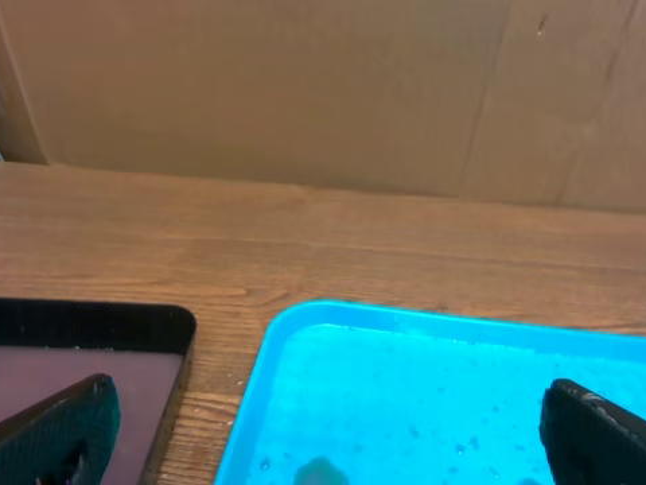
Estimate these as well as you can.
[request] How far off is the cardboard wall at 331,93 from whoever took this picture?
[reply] 55.3 cm or so.
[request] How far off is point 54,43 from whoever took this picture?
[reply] 56.0 cm or so.
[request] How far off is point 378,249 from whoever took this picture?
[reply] 48.2 cm or so.
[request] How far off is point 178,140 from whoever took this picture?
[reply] 60.9 cm or so.
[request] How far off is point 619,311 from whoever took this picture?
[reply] 40.8 cm or so.
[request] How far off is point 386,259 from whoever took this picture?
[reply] 46.6 cm or so.
